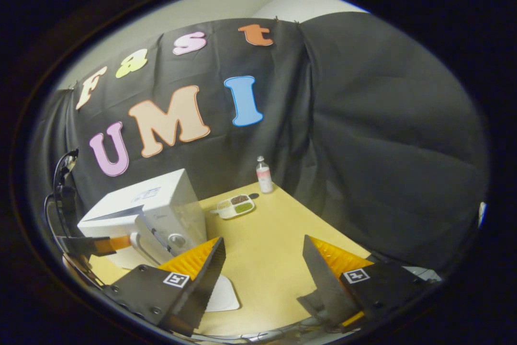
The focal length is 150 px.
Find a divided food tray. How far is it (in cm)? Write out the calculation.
Pixel: (236, 205)
Edges: (215, 213), (253, 201)
Size in pixels = sqrt((253 - 215)^2 + (213 - 201)^2) = 40 px
True size ≈ 18.0 cm
Depth = focal length * true size / size in pixels = 150 * 18.0 / 40 = 67.5 cm
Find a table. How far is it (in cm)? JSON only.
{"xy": [270, 239], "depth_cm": 45.6}
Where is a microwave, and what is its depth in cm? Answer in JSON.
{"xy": [155, 205], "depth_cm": 28.9}
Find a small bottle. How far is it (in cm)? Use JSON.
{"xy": [264, 175], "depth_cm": 69.0}
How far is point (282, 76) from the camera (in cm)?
68.9
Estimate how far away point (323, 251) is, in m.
0.10
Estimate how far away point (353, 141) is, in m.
0.64
